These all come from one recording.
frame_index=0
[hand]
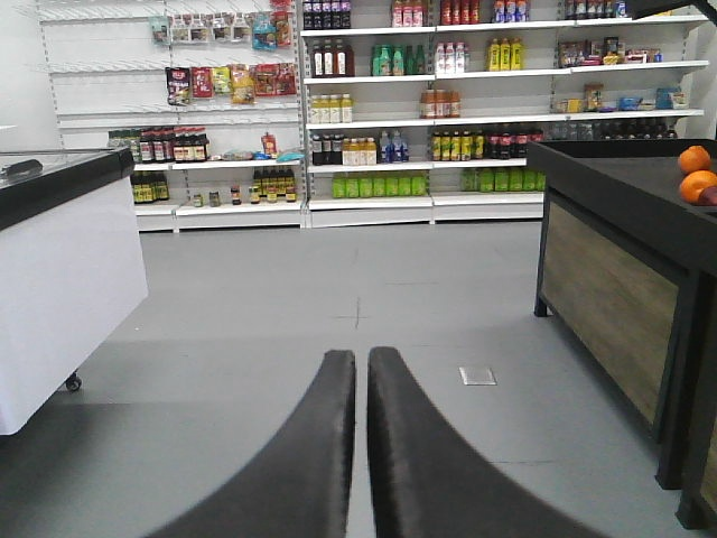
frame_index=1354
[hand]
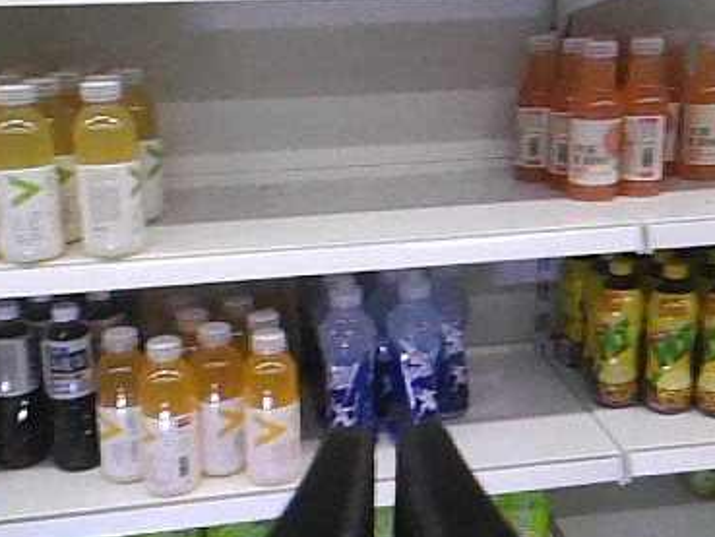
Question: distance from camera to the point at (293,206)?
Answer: 4.1 feet.

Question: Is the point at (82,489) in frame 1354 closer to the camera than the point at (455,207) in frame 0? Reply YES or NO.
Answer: YES.

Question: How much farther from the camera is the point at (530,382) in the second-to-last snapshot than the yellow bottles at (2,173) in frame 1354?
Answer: 3.0 feet.

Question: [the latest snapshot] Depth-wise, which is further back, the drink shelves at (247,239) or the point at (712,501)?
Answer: The point at (712,501).

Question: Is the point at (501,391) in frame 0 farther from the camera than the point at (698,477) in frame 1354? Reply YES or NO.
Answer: YES.

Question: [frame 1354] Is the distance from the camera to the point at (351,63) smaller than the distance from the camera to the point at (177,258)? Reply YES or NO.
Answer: NO.

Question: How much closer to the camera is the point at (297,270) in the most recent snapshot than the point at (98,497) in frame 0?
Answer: 1.3 feet.

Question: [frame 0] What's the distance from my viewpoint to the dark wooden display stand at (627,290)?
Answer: 5.2 feet.

